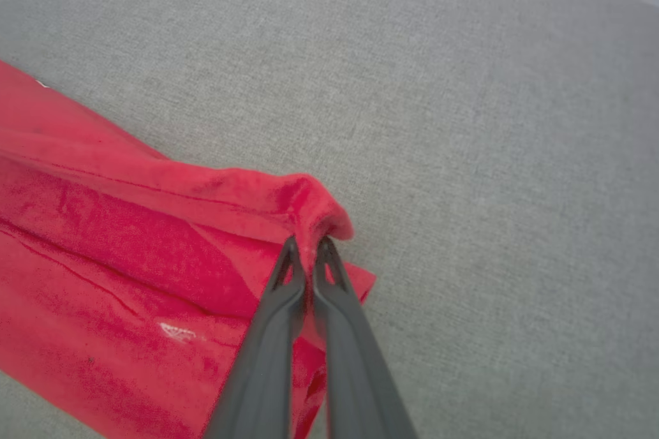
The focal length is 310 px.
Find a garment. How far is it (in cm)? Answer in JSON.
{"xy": [59, 254], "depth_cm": 17.4}
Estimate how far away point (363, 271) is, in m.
0.164
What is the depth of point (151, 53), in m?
0.214
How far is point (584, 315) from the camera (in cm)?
15.8
